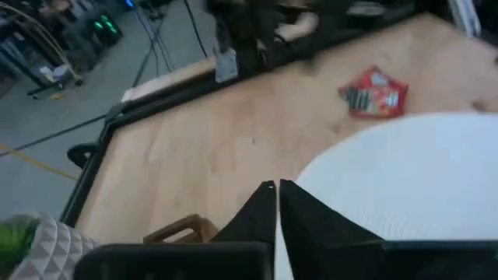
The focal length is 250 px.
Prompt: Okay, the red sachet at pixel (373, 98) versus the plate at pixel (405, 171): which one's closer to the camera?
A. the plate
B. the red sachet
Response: A

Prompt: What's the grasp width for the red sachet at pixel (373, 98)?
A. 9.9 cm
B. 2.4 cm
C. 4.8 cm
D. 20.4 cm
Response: A

